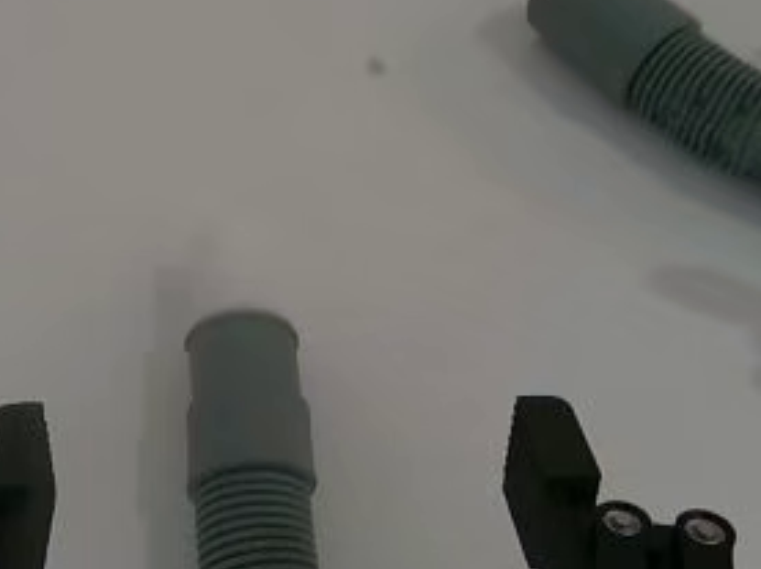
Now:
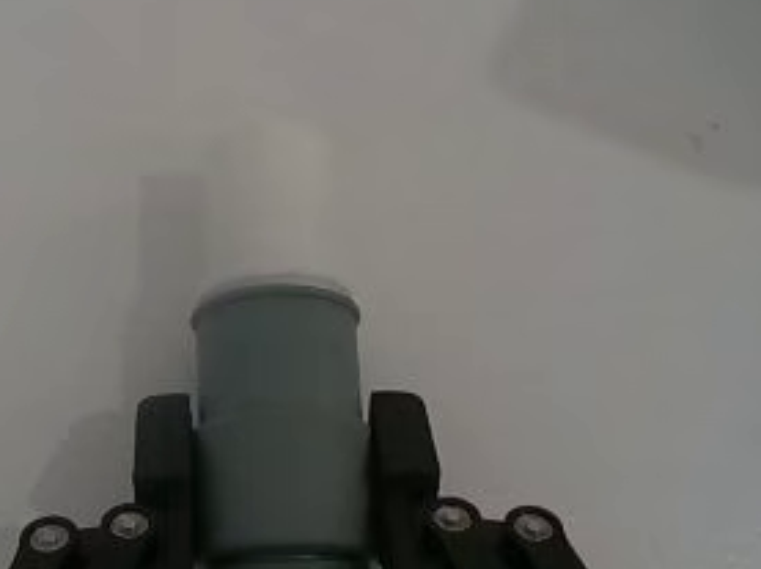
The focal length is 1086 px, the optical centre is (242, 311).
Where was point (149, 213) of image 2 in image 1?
[100, 277]
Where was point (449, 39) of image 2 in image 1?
[308, 165]
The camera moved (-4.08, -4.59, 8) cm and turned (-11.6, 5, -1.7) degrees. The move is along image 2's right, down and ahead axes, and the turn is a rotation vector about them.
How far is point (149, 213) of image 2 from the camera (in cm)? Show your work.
Match in image 1: (100, 277)
Lens distortion: small
With the camera's turn undone = (100, 277) rotated by (11.6, -5, 1.7) degrees = (1, 44)
Parallax in y = 44 − 213 = -169 px
Pixels from centre = 44 − 311 = -267 px
Depth = (focal length × move down − pixels from centre × move ahead) ÷ parallax = (1086 × (-4.59) − (-267) × 8) ÷ (-169) = (-4984.74 − (-2136)) ÷ (-169) = -2848.74 ÷ (-169) = 16.9 cm
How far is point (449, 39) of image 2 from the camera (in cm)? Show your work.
Match in image 1: (308, 165)
Lens distortion: small
With the camera's turn undone = (308, 165) rotated by (11.6, -5, 1.7) degrees = (222, -67)
Parallax in x = 222 − 449 = -227 px
Pixels from centre = 222 − 242 = -20 px
Depth = (focal length × move right − pixels from centre × move ahead) ÷ parallax = (1086 × (-4.08) − (-20) × 8) ÷ (-227) = (-4430.88 − (-160)) ÷ (-227) = -4270.88 ÷ (-227) = 18.8 cm
